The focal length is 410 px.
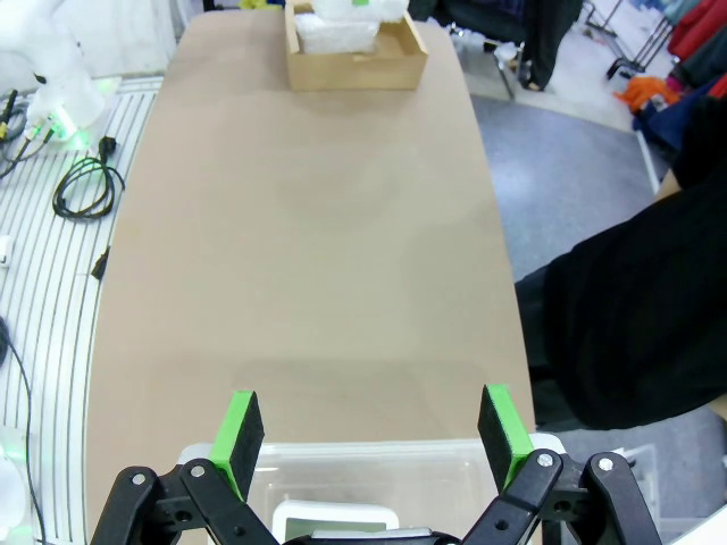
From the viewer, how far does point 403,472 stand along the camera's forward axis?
0.475 metres

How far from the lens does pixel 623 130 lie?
7.621 ft

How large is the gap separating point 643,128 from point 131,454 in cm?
322.2

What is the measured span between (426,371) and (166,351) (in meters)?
0.337

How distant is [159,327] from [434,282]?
0.379 m

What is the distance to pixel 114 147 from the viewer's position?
2.370 feet

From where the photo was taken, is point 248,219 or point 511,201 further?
point 511,201

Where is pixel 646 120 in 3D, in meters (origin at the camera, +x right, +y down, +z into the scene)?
(1.986, -1.127, 2.279)

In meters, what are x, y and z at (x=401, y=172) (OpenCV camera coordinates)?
(0.060, -0.175, 0.646)

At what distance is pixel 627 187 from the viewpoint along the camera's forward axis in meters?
2.097

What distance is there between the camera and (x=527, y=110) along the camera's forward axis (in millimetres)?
2145

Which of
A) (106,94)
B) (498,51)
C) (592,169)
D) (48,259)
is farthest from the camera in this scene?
(498,51)

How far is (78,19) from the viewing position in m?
0.644

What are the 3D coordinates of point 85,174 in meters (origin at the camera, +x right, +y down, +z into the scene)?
(-0.559, -0.215, 0.681)

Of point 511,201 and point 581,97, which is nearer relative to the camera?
point 511,201

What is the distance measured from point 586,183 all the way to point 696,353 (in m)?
1.893

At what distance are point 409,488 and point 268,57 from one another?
2.550ft

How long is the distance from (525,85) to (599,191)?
0.790m

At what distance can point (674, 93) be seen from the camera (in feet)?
7.467

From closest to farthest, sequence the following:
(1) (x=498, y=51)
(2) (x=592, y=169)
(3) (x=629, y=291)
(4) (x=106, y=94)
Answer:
1. (3) (x=629, y=291)
2. (4) (x=106, y=94)
3. (2) (x=592, y=169)
4. (1) (x=498, y=51)

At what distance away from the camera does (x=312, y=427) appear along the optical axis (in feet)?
1.567

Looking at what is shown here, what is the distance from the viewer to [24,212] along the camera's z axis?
2.141 feet
